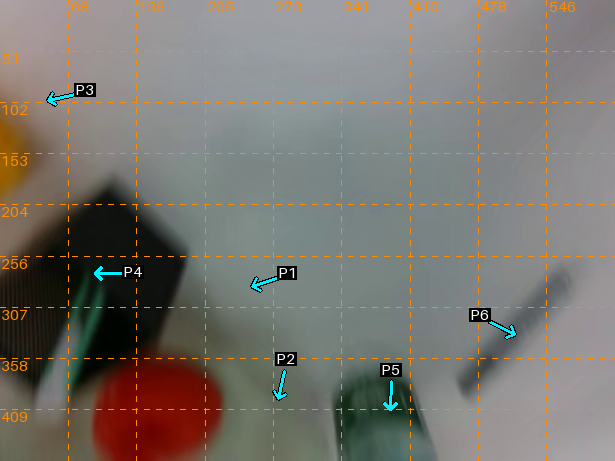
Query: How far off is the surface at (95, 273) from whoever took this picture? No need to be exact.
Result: It's 11 inches away.
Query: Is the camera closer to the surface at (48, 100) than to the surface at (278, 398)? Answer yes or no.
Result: Yes.
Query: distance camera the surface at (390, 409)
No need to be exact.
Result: The depth is 14 inches.
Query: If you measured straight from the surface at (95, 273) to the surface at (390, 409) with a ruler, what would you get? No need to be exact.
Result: Close to 8 inches.
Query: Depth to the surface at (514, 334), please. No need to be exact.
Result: Approximately 15 inches.
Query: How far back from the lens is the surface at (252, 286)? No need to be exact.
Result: Maybe 15 inches.
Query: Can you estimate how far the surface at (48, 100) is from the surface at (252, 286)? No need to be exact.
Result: Just about 6 inches.
